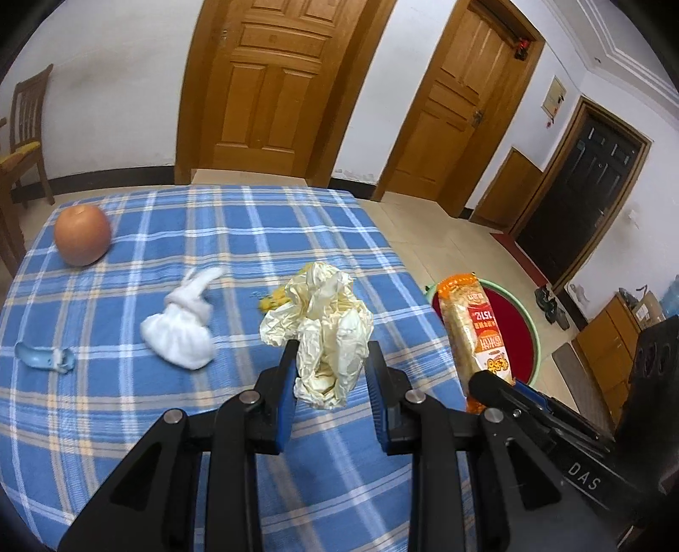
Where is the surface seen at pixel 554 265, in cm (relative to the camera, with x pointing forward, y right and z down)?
(207.2, 232.4, -16.8)

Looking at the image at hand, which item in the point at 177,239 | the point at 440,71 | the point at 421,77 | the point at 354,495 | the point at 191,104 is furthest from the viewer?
the point at 440,71

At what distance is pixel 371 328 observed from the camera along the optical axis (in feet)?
0.392

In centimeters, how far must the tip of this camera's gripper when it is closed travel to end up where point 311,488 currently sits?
11.2

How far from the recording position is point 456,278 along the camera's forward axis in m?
0.177

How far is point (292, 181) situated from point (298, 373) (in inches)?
68.71

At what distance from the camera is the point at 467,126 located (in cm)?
174.6

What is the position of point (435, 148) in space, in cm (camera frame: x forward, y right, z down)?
(186.7, 82.1, -110.5)

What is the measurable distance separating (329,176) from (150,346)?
1.606 m

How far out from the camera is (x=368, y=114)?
132.2cm

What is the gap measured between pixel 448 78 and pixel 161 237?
2107 millimetres

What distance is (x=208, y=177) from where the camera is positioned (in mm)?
1431

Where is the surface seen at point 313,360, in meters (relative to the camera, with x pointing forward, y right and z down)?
(0.109, -0.010, 0.034)

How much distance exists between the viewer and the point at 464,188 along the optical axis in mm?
2030

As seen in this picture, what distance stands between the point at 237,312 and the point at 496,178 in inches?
99.84

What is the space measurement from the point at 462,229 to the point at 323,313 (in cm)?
230.4

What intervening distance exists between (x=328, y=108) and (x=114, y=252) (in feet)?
5.212

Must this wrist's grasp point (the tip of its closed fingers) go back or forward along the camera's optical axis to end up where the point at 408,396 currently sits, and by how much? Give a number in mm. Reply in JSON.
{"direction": "back", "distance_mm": 53}

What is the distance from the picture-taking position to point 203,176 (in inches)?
56.28

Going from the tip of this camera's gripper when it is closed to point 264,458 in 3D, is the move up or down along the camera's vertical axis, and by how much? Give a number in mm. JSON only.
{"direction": "down", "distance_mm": 89}

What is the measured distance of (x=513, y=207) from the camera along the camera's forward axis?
90.91 inches

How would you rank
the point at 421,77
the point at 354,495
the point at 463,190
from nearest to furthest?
the point at 354,495, the point at 421,77, the point at 463,190

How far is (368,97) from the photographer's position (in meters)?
1.235

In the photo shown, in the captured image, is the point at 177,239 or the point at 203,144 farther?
the point at 203,144

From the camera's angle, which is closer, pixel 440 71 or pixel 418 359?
pixel 418 359

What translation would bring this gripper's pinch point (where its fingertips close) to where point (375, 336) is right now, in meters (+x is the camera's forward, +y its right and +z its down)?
(0.124, 0.039, 0.020)
